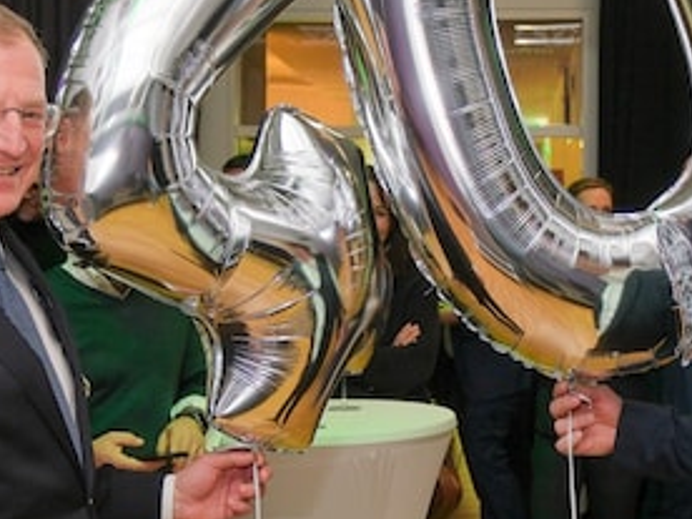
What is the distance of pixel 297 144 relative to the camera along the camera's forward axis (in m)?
1.68

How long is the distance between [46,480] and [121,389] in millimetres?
1370

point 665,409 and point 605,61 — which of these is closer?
point 665,409

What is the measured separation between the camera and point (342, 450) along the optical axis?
3253 millimetres

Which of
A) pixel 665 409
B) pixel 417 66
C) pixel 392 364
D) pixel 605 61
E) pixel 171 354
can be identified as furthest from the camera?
pixel 605 61

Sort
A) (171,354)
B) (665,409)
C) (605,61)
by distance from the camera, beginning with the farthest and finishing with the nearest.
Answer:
1. (605,61)
2. (171,354)
3. (665,409)

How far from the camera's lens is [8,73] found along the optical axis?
1.52 metres

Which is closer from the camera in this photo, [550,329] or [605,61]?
[550,329]

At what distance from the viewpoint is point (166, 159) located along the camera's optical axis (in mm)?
1565

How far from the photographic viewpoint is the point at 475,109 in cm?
155

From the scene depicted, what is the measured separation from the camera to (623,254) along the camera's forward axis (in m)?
1.57

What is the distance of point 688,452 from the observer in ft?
6.29

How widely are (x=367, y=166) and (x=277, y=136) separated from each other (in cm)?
13

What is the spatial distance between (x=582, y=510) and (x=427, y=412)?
2164 millimetres

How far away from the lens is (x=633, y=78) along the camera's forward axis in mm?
7232

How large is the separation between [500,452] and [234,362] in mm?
3679

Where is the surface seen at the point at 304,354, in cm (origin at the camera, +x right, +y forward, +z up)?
(-5, 166, -11)

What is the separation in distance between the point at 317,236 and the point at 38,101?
0.33m

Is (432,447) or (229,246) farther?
(432,447)

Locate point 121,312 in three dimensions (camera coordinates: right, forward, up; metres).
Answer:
(-0.43, 2.86, -0.10)

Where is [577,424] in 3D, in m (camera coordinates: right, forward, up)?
(0.30, 1.89, -0.21)

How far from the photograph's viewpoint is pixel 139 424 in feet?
9.48

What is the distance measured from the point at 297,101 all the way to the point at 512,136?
612 centimetres
